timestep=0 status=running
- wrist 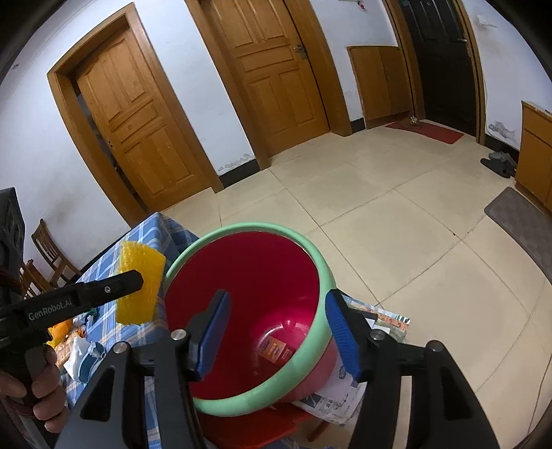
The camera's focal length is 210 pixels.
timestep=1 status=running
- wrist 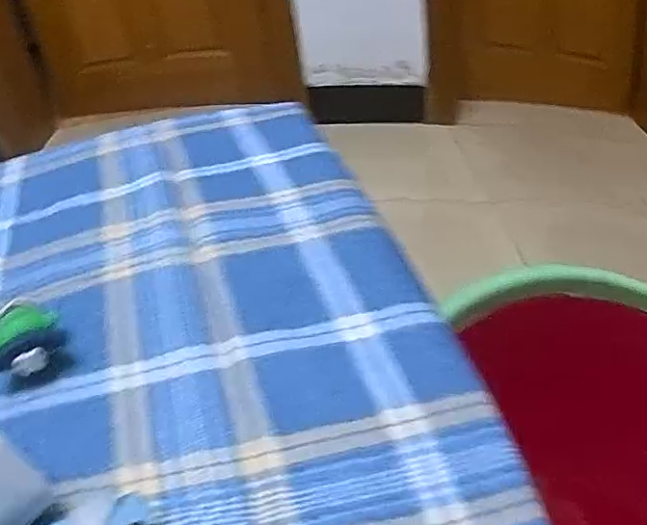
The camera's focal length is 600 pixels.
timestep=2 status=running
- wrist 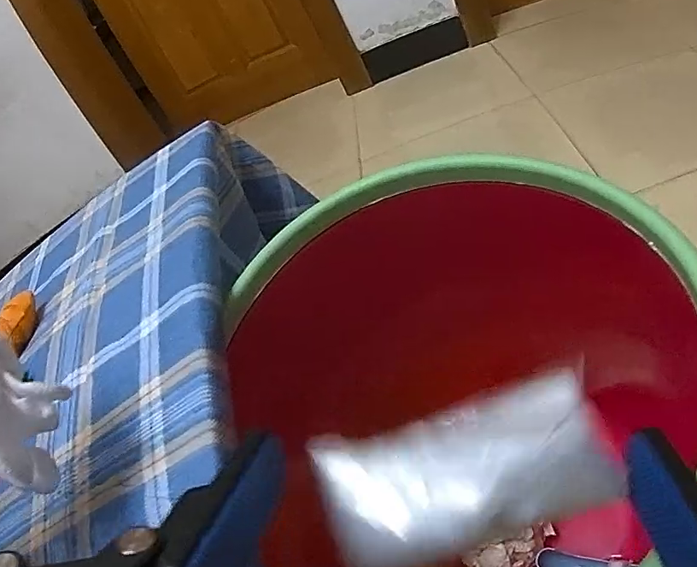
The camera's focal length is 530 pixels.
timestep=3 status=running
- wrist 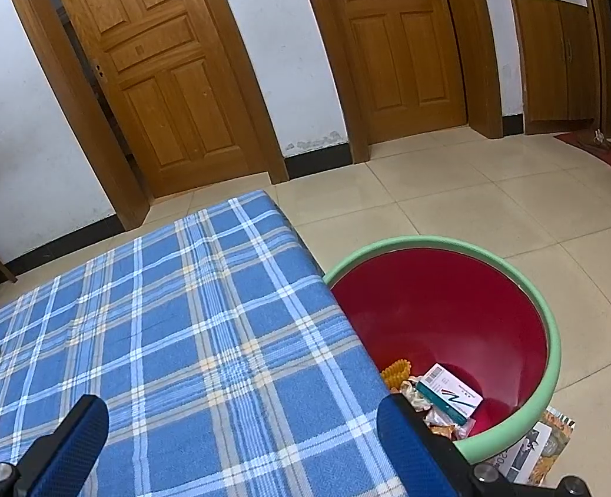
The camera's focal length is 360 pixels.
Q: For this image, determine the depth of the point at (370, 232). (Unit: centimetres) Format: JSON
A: {"result_cm": 137.0}
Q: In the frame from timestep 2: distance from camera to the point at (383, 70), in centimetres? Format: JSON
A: {"result_cm": 168.0}
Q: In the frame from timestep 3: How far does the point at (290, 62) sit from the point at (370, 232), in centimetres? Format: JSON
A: {"result_cm": 89.9}
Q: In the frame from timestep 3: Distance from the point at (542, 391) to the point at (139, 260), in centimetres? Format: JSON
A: {"result_cm": 47.1}
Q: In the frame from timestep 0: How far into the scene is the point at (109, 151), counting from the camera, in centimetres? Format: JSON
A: {"result_cm": 145.9}
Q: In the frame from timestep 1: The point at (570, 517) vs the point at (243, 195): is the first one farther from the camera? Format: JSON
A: {"result": true}
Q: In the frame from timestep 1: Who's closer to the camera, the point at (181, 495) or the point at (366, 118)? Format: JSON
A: {"result": "point at (181, 495)"}
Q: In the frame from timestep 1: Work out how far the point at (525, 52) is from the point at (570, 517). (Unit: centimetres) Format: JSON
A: {"result_cm": 186.5}
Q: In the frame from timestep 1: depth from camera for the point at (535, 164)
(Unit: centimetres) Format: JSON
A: {"result_cm": 160.9}
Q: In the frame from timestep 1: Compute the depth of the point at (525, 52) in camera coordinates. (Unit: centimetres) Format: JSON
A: {"result_cm": 188.9}
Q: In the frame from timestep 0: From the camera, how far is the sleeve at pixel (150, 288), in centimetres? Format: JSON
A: {"result_cm": 16.9}
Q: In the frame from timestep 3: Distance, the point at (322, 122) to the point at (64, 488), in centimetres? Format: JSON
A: {"result_cm": 185.3}
